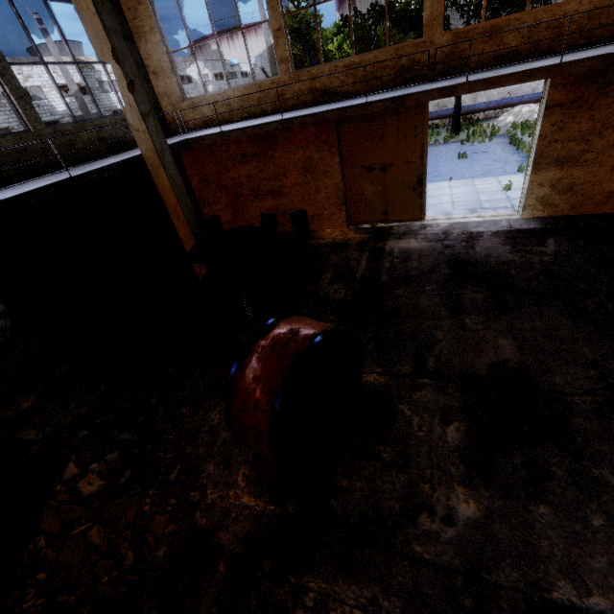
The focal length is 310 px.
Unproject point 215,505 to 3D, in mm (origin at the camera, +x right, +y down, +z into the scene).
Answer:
(-1328, 2871, 4449)

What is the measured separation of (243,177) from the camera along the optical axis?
11.7m

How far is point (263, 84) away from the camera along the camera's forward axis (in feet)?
31.6

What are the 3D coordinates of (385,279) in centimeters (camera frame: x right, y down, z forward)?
(213, -74, 835)

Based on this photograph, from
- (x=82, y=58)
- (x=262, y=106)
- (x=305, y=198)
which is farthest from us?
(x=82, y=58)

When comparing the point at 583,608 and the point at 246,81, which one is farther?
the point at 246,81

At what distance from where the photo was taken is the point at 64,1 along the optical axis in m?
8.07

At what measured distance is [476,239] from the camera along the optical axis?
9.16 meters

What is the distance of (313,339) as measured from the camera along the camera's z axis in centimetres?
385

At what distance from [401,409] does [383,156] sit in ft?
27.4

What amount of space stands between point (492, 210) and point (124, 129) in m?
12.7

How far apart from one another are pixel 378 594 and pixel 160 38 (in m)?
14.3

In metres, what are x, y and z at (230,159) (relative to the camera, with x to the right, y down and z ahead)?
(-2.84, -5.48, 11.41)

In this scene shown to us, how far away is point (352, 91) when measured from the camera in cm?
904

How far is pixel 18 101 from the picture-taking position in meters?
7.18

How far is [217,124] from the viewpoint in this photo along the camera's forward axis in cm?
1078

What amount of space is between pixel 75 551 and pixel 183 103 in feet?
40.5

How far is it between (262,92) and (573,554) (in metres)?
12.2

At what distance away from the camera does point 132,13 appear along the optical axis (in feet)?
31.2

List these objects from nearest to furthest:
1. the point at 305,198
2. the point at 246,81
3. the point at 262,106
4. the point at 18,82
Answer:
the point at 18,82, the point at 262,106, the point at 305,198, the point at 246,81

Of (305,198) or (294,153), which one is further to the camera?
(305,198)

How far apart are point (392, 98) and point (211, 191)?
8085 mm

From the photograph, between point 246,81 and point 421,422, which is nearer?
point 421,422
